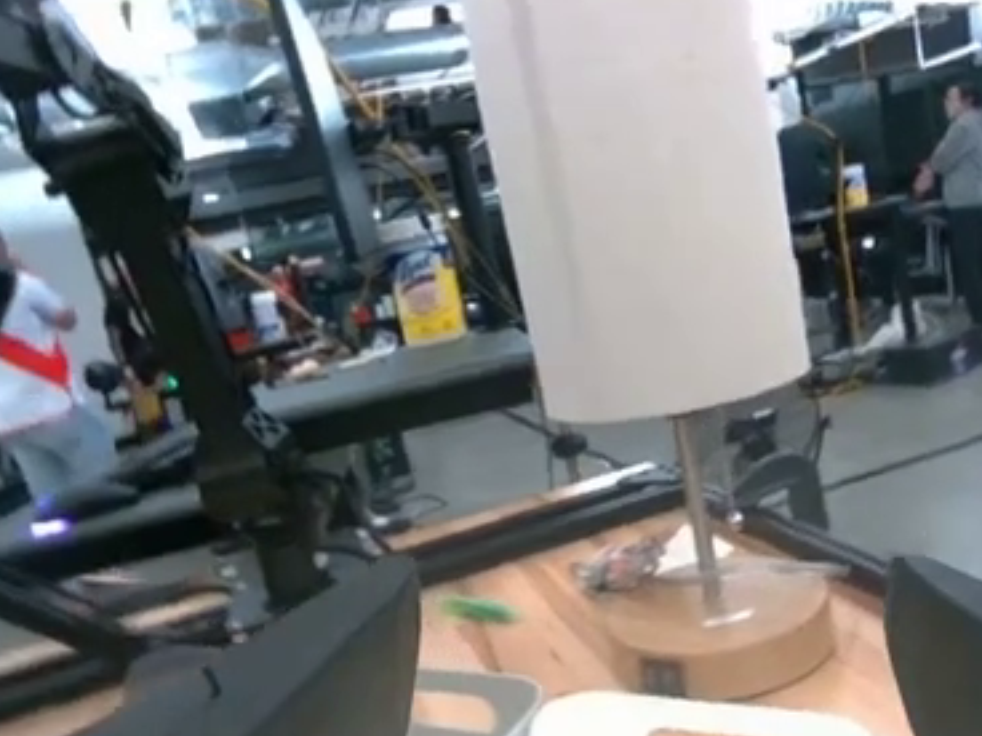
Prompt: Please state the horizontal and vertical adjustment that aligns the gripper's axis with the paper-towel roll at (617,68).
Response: Right: 0.3 in and up: 3.1 in.

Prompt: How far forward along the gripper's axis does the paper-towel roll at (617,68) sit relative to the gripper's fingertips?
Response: 13.1 in.

